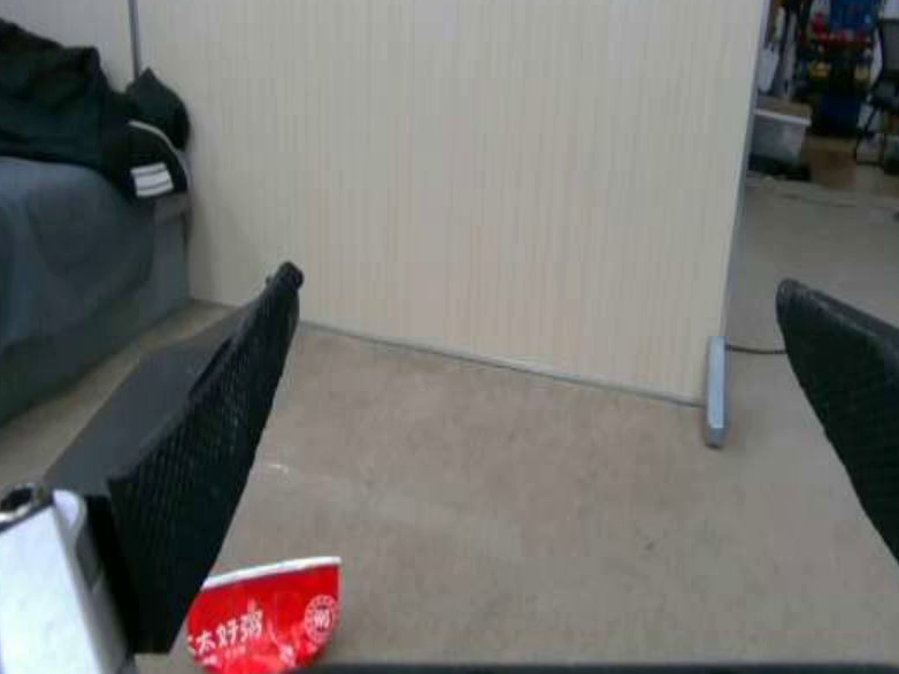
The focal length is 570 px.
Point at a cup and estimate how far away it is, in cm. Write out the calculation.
Pixel: (262, 619)
Opposite edges: (186, 639), (339, 607)
Apparent size = √((339 − 186)² + (639 − 607)²) = 156 px
Real size ≈ 14.8 cm
Distance from the camera = focal length × real size ÷ apparent size = 570 × 14.8 ÷ 156 = 54.1 cm
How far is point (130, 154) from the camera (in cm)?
108.1
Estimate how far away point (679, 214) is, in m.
1.041
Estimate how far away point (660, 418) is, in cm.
104.4
